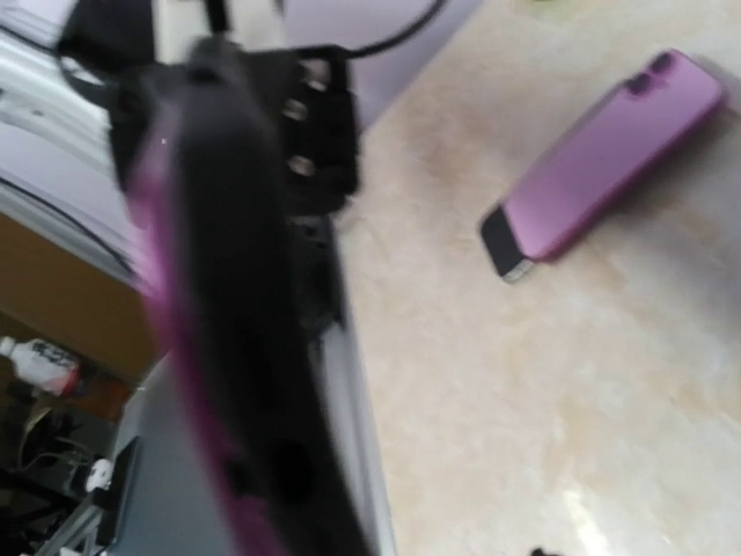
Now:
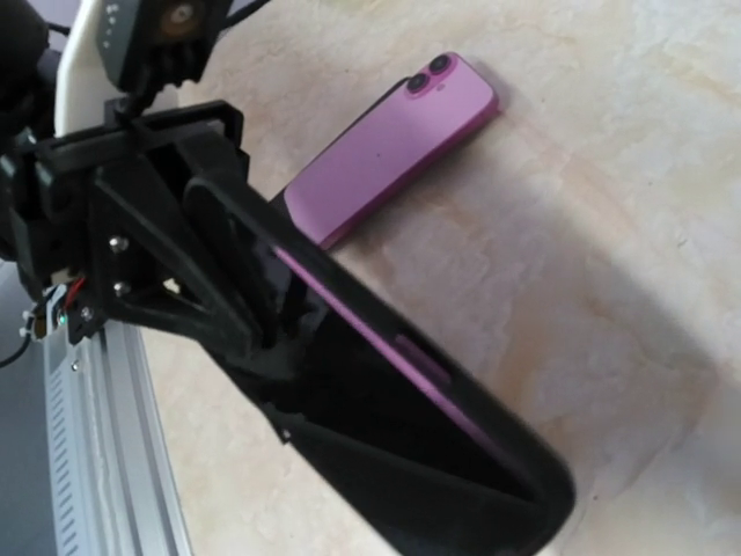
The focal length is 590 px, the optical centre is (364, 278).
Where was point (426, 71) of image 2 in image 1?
[647, 71]
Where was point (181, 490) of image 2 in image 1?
[391, 500]
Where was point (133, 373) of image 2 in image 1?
[349, 383]
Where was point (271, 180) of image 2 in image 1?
[489, 190]
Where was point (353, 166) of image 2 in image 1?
[576, 172]
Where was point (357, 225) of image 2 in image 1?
[581, 233]
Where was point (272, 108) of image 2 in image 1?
[488, 121]
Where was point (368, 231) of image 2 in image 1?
[593, 239]
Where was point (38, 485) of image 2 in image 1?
hidden
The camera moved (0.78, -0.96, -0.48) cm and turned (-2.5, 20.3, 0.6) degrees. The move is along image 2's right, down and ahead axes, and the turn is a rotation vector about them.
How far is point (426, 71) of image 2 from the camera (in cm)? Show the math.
In image 1: (647, 71)
Lens distortion: too large to triangulate
Depth by eye ≈ 36.0 cm
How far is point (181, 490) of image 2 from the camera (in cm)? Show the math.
In image 1: (391, 500)
Lens distortion: too large to triangulate
Depth by eye ≈ 34.0 cm
